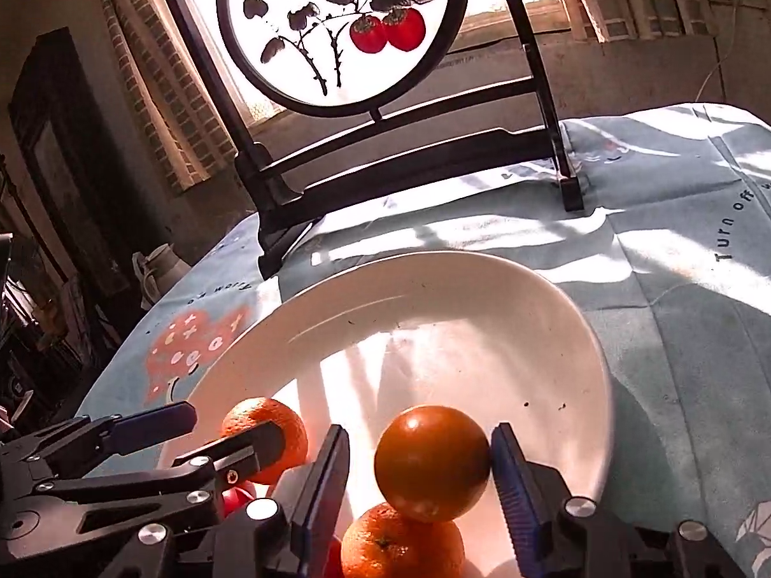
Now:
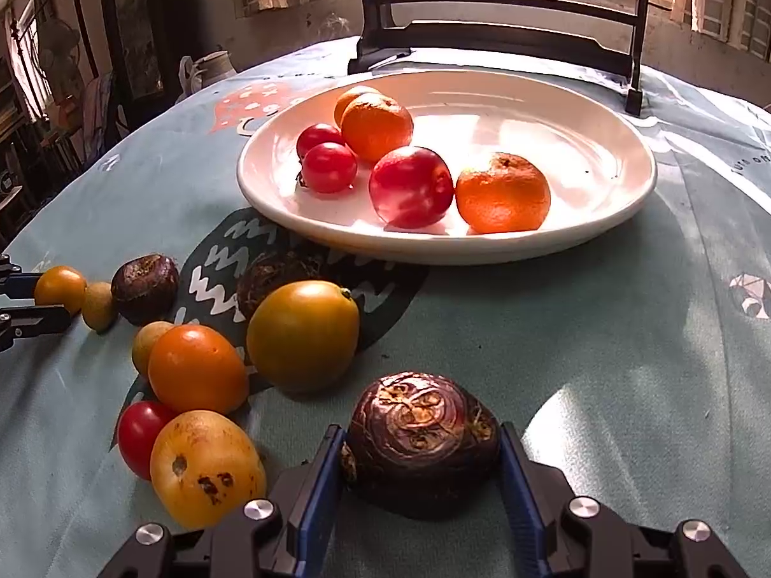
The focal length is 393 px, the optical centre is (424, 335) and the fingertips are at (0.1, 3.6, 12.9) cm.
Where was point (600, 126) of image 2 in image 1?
[534, 307]
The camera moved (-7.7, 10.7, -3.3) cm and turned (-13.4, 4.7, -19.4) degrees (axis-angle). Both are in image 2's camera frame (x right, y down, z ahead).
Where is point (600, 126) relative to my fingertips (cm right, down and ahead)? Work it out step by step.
In image 1: (534, 307)
Lens distortion: too large to triangulate
Depth ≈ 23.5 cm
Right of the camera ≈ 12.9 cm
Down from the camera ≈ -15.2 cm
Offset = (right, down, depth) - fingertips = (12.9, -15.2, 23.5) - (0.1, 3.6, 12.9) = (12.8, -18.8, 10.6) cm
Between the fingers? no
